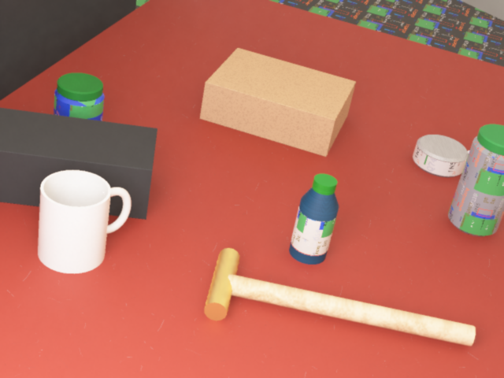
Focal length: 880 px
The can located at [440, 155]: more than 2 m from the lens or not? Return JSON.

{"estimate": false}

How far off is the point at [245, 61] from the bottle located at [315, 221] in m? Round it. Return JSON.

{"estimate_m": 0.5}

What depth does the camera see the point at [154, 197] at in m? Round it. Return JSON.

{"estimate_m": 1.2}

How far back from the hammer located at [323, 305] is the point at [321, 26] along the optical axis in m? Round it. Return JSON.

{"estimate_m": 0.8}

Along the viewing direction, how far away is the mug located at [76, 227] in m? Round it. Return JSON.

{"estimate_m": 1.0}

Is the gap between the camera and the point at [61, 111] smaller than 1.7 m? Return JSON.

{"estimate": true}

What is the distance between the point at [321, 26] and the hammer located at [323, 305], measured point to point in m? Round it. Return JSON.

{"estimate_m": 1.0}

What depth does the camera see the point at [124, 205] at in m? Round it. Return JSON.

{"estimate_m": 1.1}

